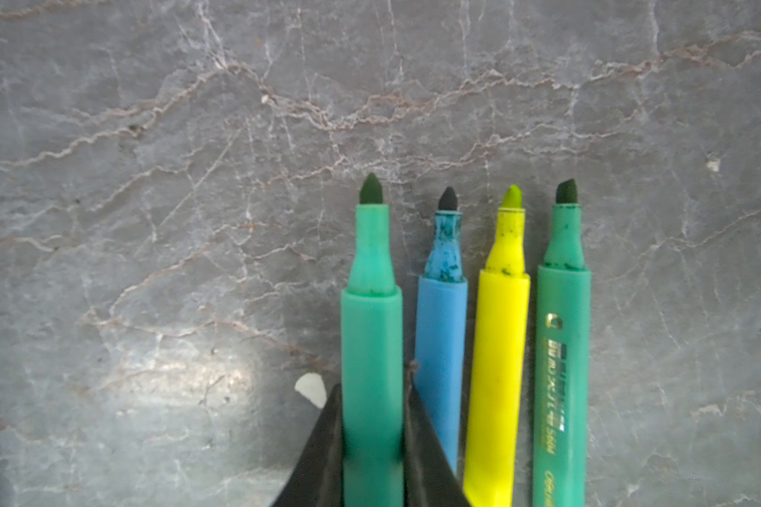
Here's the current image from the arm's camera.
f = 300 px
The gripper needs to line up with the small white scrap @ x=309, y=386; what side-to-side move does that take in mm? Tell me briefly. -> Just about 19 mm left.
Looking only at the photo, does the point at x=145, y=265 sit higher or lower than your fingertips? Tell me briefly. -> In the photo, the point at x=145, y=265 appears higher than the fingertips.
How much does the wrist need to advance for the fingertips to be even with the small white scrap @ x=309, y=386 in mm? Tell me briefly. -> 5 mm along the approach axis.
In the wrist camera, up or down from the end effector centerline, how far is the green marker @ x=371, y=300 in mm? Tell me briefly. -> It's 43 mm up.
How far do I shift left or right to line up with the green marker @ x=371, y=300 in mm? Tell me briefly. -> That's 1 mm right.
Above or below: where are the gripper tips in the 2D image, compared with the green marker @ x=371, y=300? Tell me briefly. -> The gripper tips appear below the green marker @ x=371, y=300 in the 2D image.
